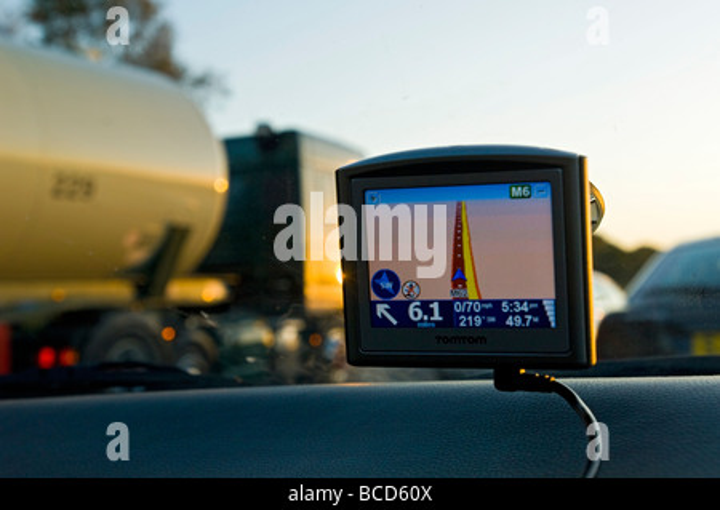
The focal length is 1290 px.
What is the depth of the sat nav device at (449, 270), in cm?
46.7
